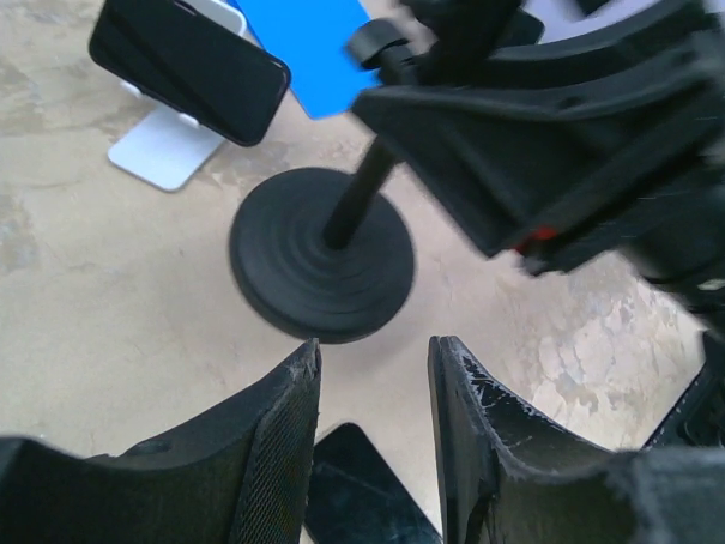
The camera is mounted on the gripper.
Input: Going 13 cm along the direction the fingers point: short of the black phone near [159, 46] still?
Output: Yes.
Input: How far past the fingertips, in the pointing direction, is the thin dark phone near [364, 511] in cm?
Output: Roughly 3 cm.
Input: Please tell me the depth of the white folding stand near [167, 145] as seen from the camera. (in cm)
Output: Roughly 46 cm.
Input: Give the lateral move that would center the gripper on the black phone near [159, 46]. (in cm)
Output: Left: 19 cm.
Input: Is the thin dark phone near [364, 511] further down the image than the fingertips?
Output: Yes.
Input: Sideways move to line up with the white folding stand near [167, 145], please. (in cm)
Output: Left: 21 cm.
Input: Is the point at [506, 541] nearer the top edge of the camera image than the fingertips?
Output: No.
